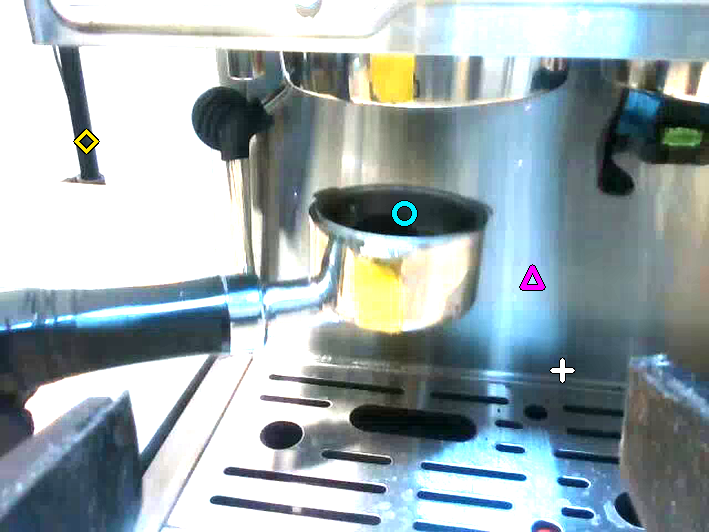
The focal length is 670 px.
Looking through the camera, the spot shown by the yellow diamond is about 41.0 in away.
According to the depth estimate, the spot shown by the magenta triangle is 12.4 in from the camera.
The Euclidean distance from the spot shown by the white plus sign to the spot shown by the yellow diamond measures 36.1 in.
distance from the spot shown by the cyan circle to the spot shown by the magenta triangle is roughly 3.1 in
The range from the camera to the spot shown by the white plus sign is 13.0 in.
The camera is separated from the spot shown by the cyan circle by 10.7 in.
